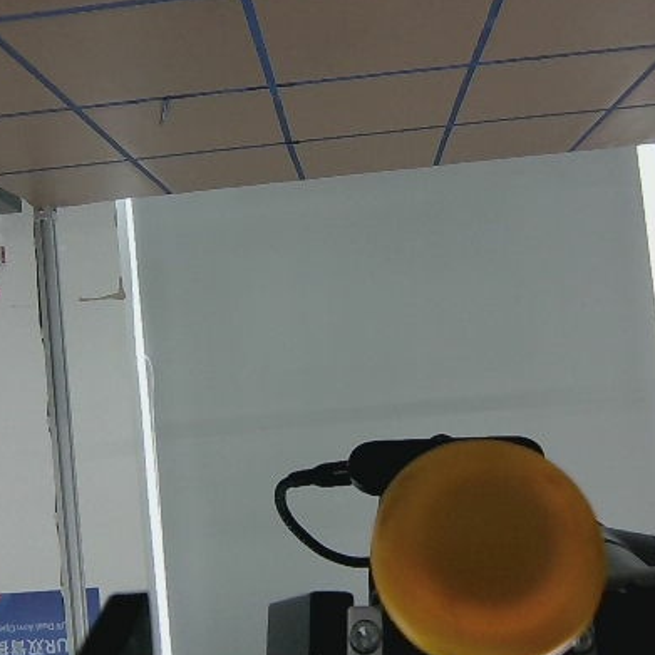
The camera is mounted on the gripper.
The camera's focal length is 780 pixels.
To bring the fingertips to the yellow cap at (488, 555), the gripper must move 0.015 m right, 0.023 m up and 0.028 m back.
